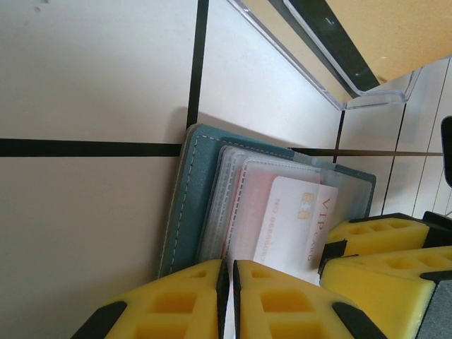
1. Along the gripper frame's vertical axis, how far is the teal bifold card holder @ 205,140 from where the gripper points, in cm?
up: 4.2 centimetres
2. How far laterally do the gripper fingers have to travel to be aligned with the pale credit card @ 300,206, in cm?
right: 3.1 centimetres
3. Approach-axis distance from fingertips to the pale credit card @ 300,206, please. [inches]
1.3 inches
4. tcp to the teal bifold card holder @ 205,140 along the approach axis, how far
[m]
0.013 metres
